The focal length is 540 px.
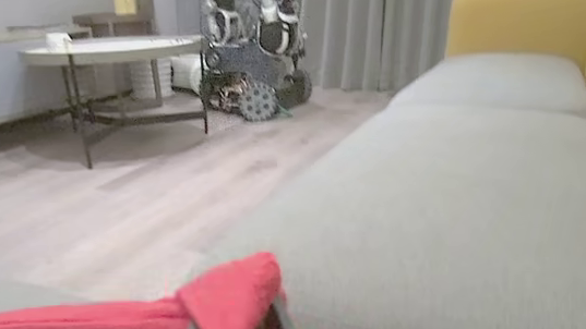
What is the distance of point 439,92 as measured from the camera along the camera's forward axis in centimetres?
170.4

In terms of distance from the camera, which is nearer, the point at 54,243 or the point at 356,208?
the point at 356,208

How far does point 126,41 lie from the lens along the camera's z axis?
2474mm

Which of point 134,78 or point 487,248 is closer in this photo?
point 487,248

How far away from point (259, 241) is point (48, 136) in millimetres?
2343

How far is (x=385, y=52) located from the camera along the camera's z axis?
3.648m

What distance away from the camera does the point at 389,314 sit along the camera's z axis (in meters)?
0.563

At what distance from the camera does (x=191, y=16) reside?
411.6cm

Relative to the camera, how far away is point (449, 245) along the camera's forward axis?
666mm

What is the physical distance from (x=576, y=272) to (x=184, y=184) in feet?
5.049

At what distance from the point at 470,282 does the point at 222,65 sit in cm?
277.1

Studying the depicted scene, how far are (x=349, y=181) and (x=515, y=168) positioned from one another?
0.960 ft

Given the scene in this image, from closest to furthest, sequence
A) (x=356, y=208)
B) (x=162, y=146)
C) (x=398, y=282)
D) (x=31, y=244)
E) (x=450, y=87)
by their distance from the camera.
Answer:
(x=398, y=282) → (x=356, y=208) → (x=31, y=244) → (x=450, y=87) → (x=162, y=146)

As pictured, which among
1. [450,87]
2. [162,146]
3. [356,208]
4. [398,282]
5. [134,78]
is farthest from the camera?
[134,78]

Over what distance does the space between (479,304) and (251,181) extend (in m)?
1.496

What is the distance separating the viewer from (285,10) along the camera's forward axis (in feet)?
9.707

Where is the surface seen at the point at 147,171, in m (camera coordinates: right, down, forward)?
(-0.576, 0.027, 2.125)

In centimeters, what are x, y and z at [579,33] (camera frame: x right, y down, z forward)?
(117.0, -52.6, 244.3)

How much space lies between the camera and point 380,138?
3.875ft

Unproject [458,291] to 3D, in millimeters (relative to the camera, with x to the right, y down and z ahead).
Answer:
(176, 136, 582)

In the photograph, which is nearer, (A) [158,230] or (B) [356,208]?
(B) [356,208]

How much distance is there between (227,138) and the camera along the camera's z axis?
2.616 meters

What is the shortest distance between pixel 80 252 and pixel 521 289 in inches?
47.14
